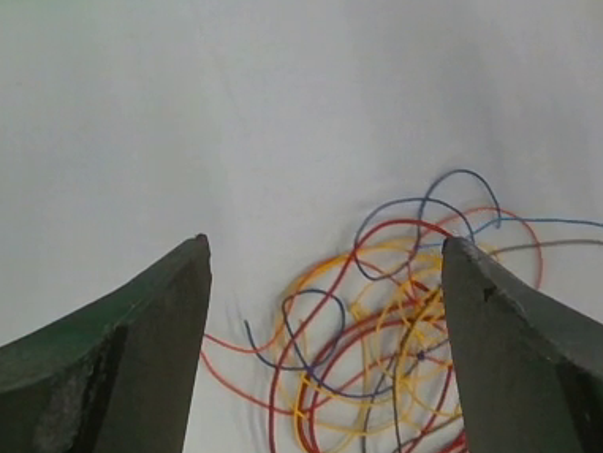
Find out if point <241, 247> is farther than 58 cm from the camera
no
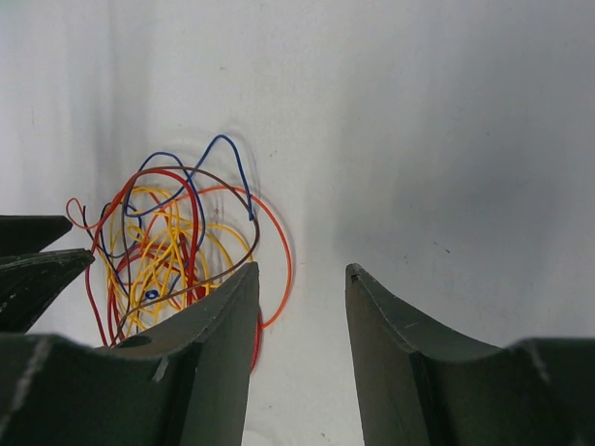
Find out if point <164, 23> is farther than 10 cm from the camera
yes
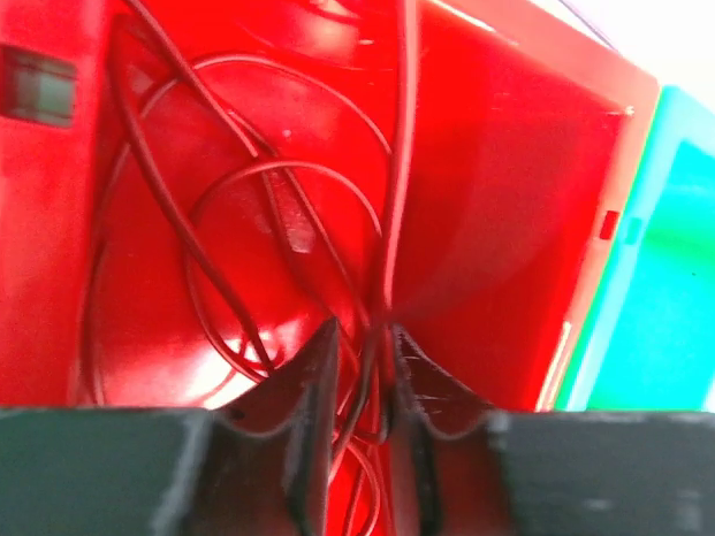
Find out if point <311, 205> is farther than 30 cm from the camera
no
